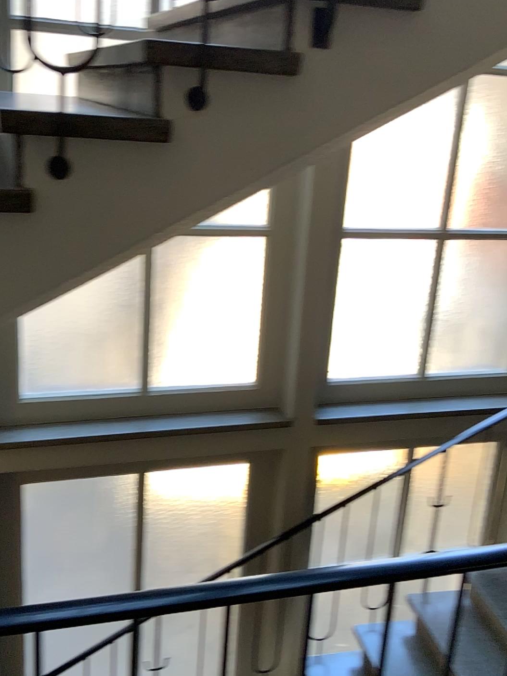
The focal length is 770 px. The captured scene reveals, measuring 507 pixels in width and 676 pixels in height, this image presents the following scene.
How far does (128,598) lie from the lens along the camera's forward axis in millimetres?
1123

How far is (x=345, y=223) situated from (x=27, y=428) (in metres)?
1.92

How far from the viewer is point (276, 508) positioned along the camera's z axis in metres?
4.30

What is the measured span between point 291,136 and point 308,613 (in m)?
3.51

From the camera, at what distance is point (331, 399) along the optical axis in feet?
14.0

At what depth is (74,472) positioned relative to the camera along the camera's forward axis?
3.83 metres

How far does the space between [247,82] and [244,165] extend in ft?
0.60

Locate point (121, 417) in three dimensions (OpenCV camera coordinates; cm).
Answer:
(-68, 41, 399)

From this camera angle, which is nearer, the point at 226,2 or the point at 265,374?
the point at 226,2

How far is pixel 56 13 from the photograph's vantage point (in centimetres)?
331

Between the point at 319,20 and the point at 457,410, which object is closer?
the point at 319,20

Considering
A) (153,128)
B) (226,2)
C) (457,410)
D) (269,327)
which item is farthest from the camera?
(457,410)

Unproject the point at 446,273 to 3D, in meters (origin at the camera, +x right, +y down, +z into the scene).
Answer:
(1.08, -0.36, 4.29)

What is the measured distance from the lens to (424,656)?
401 cm

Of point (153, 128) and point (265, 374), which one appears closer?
point (153, 128)

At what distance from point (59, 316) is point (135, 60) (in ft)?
6.30

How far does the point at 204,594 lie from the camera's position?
3.72 feet

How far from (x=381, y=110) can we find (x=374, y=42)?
160mm

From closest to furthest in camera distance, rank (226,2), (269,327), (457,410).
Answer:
(226,2)
(269,327)
(457,410)

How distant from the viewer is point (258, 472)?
425cm

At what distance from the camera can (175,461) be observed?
3983mm

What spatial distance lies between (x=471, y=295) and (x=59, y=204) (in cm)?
318

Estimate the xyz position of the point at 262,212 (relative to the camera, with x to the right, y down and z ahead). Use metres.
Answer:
(0.04, -0.64, 3.93)
